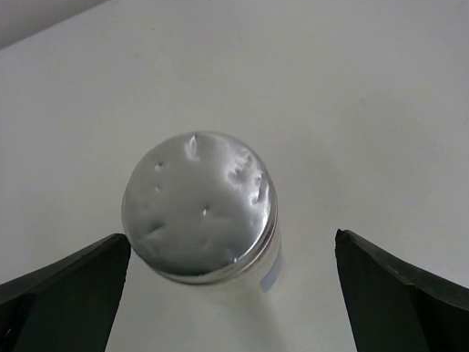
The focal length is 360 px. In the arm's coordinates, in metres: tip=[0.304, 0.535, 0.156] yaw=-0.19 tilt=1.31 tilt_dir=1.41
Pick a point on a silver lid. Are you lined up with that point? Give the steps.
Silver lid: pixel (200, 199)
Spot straight below the gripper: (231, 239)
Error right in the image ~ -0.008 m
Error up in the image ~ 0.008 m
Image right, in the arm's axes = (cos(yaw), sin(yaw)) = (cos(-0.19), sin(-0.19)) = (0.982, -0.189)
Image up, in the arm's axes = (-sin(yaw), cos(yaw)) = (0.189, 0.982)
Move = error right * image right + error up * image up = -0.008 * (0.982, -0.189) + 0.008 * (0.189, 0.982) = (-0.006, 0.009) m
Target = tip + move = (0.304, 0.535) + (-0.006, 0.009) = (0.298, 0.544) m
Length of the move = sqrt((-0.006)**2 + 0.009**2) = 0.011 m
Lined up (within 0.02 m)? 0.011 < 0.02, so yes
